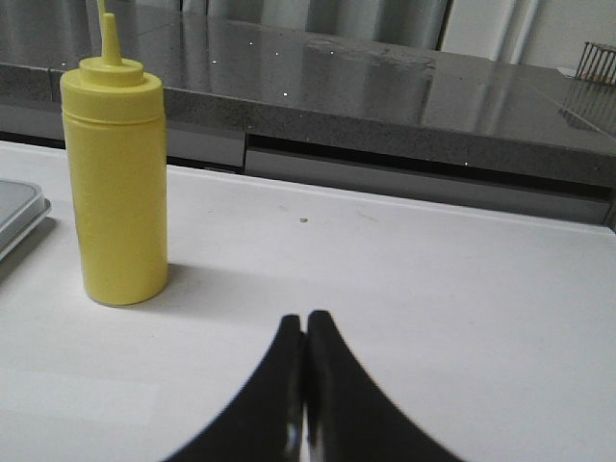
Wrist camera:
| the spot at pixel column 40, row 253 camera depth | 0.399 metres. |
| Euclidean the spot at pixel column 501, row 220–the spot at pixel column 180, row 336 | 0.409 metres. |
| the spot at pixel column 180, row 336 depth value | 0.339 metres. |
| depth at the spot at pixel column 501, row 220 | 0.572 metres. |
| farthest of the spot at pixel column 303, row 303 and the spot at pixel column 31, row 385 | The spot at pixel column 303, row 303. |
| lens-to-spot at pixel column 534, row 386 distance | 0.342 metres. |
